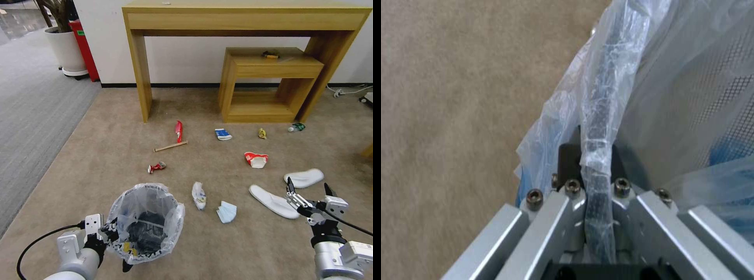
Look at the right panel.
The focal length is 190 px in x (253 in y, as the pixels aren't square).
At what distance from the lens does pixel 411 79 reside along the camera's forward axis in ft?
1.479

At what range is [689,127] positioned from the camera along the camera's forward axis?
215mm

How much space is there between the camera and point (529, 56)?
51.2cm

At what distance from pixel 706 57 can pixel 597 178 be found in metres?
0.156

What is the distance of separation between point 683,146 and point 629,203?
17.1 centimetres

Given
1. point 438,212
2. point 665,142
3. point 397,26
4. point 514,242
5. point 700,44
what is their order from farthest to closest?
point 397,26, point 438,212, point 665,142, point 700,44, point 514,242

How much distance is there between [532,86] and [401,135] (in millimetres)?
298

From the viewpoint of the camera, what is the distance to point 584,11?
0.588m

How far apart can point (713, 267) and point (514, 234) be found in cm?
6.9

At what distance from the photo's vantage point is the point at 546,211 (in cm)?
8.2

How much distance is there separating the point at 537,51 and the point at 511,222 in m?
0.493

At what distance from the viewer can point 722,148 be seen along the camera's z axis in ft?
0.660

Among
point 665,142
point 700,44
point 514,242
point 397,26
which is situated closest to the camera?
point 514,242

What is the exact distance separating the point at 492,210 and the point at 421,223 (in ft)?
0.431

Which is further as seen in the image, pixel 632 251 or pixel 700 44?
pixel 700 44

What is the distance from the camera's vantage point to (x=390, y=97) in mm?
431

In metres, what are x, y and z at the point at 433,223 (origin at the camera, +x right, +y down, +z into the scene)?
(-0.260, 0.118, 0.365)

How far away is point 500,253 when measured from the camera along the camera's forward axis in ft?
0.231

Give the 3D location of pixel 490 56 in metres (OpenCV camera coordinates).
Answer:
(-0.204, -0.168, 0.497)

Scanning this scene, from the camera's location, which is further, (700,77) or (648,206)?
(700,77)

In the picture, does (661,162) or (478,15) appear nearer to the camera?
(661,162)

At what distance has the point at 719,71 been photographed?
17.9cm

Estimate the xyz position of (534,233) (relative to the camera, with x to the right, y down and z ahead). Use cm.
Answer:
(-1.3, 2.6, 7.3)
